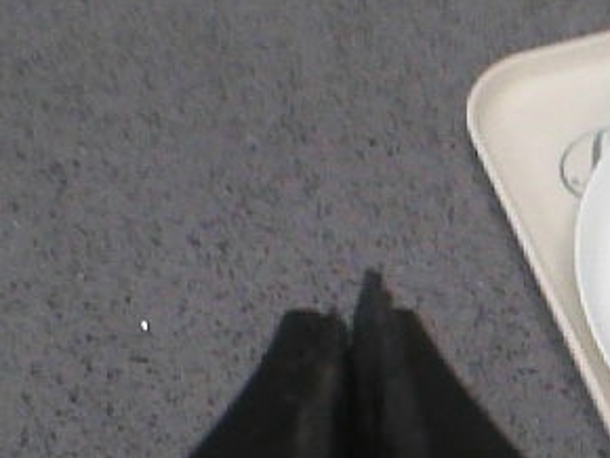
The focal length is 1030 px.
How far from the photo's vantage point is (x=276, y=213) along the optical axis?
1.296 ft

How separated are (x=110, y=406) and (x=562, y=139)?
7.69 inches

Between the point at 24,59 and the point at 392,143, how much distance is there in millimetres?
174

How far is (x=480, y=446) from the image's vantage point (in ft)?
0.28

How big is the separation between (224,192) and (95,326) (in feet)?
0.24

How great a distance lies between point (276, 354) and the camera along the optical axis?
4.10 inches

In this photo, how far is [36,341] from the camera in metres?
0.37

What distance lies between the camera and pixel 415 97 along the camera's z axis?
425mm

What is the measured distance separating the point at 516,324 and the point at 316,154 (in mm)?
109

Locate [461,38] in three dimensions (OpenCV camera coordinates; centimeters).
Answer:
(6.9, -8.3, 44.5)

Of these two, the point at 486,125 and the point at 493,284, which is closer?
the point at 493,284

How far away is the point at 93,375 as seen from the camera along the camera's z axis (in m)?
0.36

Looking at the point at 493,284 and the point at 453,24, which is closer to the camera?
the point at 493,284

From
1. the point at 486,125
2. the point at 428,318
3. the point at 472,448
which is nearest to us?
the point at 472,448

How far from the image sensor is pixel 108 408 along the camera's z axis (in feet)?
1.15

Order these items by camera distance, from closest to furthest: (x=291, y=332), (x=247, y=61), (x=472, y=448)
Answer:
1. (x=472, y=448)
2. (x=291, y=332)
3. (x=247, y=61)

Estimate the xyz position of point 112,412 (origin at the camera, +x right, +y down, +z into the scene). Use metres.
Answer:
(-0.063, 0.060, 0.350)

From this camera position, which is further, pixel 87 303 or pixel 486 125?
pixel 486 125

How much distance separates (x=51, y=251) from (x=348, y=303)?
0.378 ft

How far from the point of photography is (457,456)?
0.08m

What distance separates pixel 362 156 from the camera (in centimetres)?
40.8

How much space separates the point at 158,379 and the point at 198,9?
19.3 centimetres

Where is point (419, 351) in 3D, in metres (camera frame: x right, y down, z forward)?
(0.011, 0.012, 0.102)
